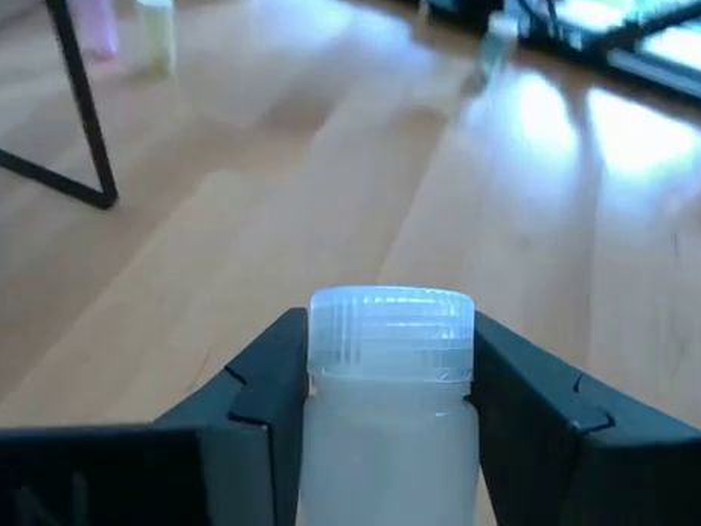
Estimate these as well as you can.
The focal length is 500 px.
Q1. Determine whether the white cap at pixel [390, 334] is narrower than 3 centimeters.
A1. Yep.

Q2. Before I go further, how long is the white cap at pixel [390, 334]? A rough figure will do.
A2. 3 centimeters.

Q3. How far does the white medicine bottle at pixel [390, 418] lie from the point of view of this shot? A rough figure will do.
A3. 8 centimeters.

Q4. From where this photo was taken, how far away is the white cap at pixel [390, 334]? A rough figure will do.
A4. 9 centimeters.

